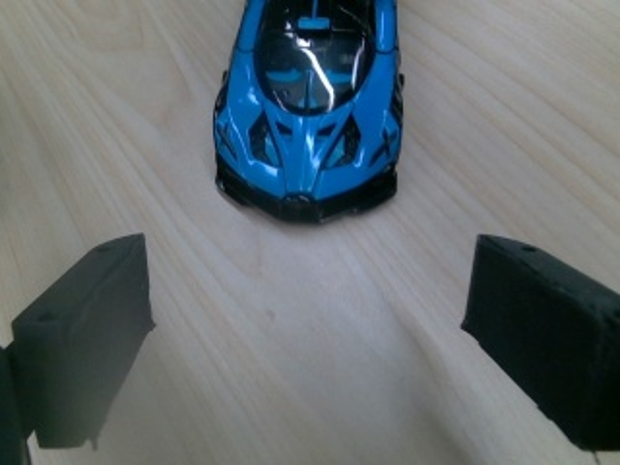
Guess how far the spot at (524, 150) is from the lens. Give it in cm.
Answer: 16.8 centimeters
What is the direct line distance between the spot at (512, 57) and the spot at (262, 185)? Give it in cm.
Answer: 12.7 centimeters
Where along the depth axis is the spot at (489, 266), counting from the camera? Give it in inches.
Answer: 3.7 inches
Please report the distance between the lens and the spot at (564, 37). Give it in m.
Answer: 0.194 meters
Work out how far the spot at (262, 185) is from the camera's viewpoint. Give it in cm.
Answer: 14.5 centimeters
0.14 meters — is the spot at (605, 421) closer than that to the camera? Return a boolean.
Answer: true
